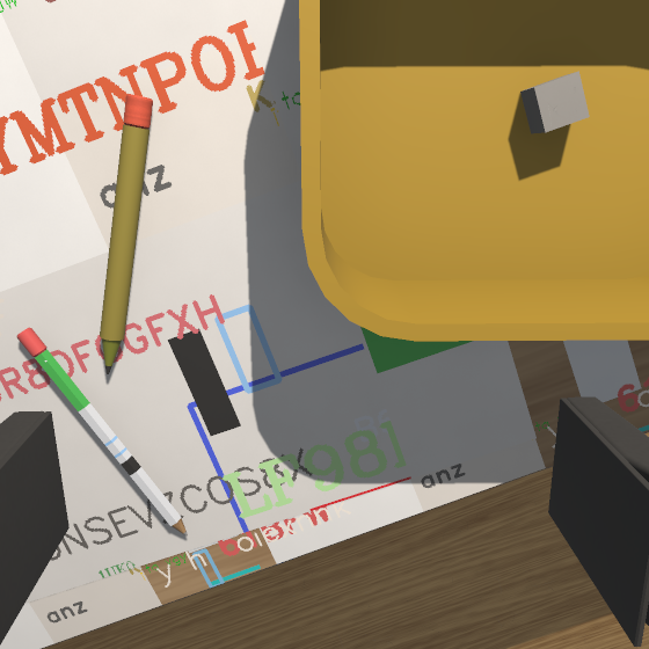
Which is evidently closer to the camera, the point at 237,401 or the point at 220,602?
the point at 237,401

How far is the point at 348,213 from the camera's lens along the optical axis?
319 millimetres

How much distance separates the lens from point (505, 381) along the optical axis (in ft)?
1.14

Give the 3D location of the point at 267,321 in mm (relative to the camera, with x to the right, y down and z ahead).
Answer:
(-31, -2, 337)

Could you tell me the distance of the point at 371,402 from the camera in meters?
0.35

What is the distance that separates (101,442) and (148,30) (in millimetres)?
216

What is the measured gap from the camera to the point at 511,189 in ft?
1.04

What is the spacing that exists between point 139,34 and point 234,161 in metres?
0.07

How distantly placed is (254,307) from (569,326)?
0.16 meters

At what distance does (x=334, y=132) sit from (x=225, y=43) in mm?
66

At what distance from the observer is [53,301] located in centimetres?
33.4

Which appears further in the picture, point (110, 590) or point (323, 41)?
point (110, 590)

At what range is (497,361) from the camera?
343 millimetres

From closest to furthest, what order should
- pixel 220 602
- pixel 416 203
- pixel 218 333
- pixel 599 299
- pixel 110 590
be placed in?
pixel 599 299 < pixel 416 203 < pixel 218 333 < pixel 110 590 < pixel 220 602

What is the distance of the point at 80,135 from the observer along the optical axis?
1.021ft

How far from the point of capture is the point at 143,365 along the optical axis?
1.126 ft

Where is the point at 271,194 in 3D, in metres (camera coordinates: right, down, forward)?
(-0.027, -0.066, 0.319)

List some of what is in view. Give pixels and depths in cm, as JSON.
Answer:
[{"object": "pencil", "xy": [100, 427], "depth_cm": 34.4}, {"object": "bin", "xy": [474, 169], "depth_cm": 31.3}, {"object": "marker", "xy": [124, 224], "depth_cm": 31.1}, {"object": "block", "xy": [555, 103], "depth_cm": 28.6}]
